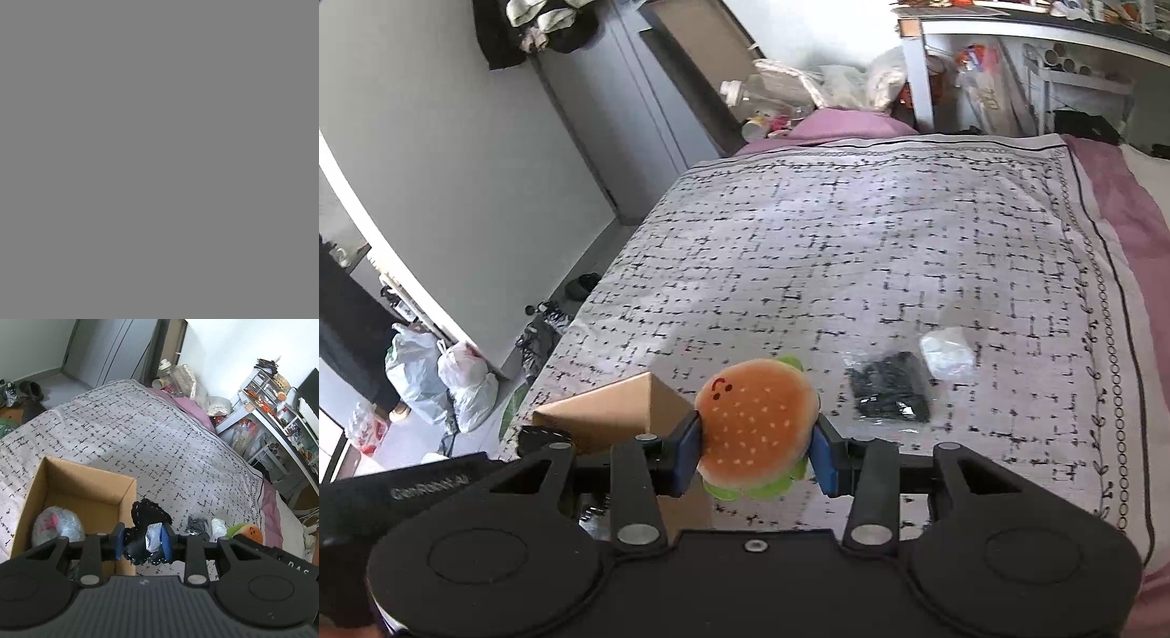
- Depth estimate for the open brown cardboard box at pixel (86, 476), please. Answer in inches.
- Approximately 10.6 inches.
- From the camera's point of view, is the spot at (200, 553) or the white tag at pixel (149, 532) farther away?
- The white tag at pixel (149, 532).
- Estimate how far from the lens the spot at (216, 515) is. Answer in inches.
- Approximately 17.9 inches.
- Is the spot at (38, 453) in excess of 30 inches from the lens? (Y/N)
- N.
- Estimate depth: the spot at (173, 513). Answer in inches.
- Approximately 15.6 inches.
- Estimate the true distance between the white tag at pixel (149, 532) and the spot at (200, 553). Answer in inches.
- Approximately 2.4 inches.
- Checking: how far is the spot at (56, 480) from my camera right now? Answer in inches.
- Approximately 10.5 inches.
